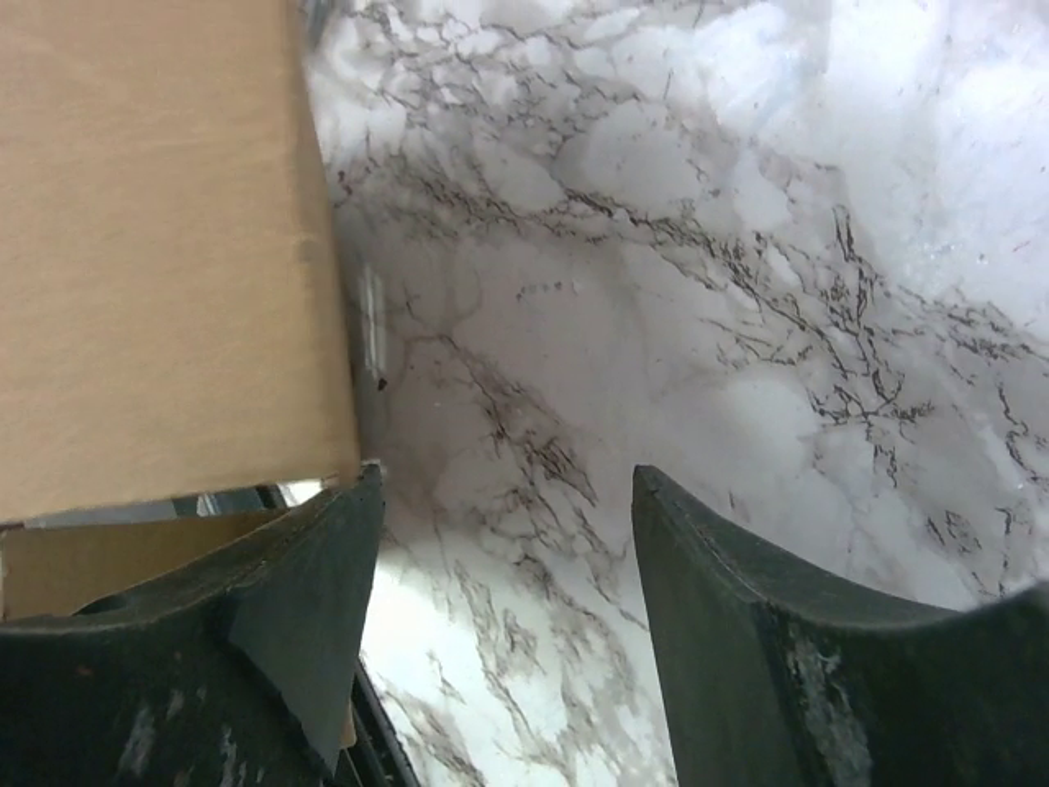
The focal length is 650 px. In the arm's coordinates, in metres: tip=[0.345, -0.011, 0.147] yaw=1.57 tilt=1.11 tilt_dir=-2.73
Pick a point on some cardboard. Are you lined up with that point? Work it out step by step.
Cardboard: pixel (172, 336)
Spot straight below the gripper: (735, 468)
Gap right in the image ≈ -0.043 m
Gap up in the image ≈ 0.032 m
Image right, in the arm's axes = (cos(yaw), sin(yaw)) = (cos(1.57), sin(1.57)) = (0.001, 1.000)
Image up, in the arm's axes = (-sin(yaw), cos(yaw)) = (-1.000, 0.001)
Move = gap right · image right + gap up · image up = -0.043 · (0.001, 1.000) + 0.032 · (-1.000, 0.001) = (-0.032, -0.043) m
New position = tip + move = (0.345, -0.011) + (-0.032, -0.043) = (0.313, -0.054) m
Distance to move = √((-0.032)² + (-0.043)²) = 0.054 m
Lined up (within 0.02 m)? 0.054 ≥ 0.02, so no
